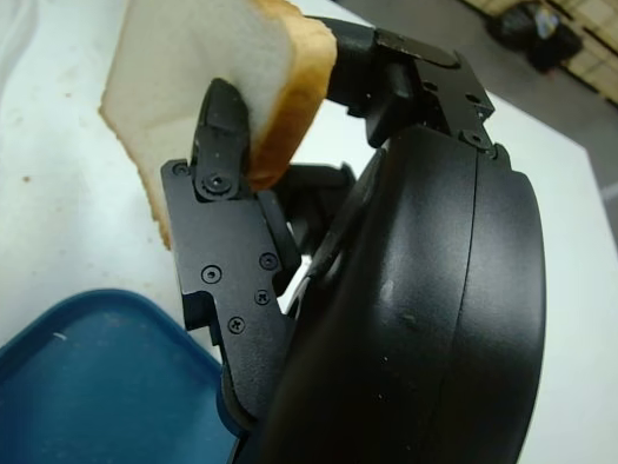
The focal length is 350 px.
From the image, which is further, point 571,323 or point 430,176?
point 571,323

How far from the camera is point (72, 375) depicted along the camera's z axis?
160 mm

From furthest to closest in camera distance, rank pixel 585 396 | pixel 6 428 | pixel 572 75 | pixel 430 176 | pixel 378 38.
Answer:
pixel 572 75, pixel 585 396, pixel 6 428, pixel 378 38, pixel 430 176

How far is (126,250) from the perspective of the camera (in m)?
0.195

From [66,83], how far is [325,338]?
0.246 meters

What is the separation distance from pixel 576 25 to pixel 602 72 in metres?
0.463

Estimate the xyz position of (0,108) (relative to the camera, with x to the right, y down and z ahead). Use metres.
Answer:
(-0.175, -0.070, 0.189)

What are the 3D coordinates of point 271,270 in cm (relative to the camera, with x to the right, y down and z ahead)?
(-0.8, 0.8, 7.2)

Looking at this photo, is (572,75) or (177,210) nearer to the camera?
(177,210)

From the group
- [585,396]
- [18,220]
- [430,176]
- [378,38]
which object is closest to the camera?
[430,176]

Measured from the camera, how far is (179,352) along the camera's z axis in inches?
7.21

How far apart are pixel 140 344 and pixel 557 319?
380 millimetres

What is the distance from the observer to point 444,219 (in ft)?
0.211

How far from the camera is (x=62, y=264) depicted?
0.586 feet

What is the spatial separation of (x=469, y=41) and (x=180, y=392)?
8.952ft

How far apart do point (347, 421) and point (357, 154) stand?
0.285m

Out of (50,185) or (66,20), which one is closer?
(50,185)

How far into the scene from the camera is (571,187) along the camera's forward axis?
1.587 feet

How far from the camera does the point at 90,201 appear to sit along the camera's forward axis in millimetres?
195

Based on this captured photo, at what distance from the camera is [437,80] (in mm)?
98

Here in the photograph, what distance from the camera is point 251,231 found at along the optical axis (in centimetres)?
7.4

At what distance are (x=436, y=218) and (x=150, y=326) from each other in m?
0.166

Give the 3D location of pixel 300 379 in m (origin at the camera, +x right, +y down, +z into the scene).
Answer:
(-0.001, 0.023, 0.057)
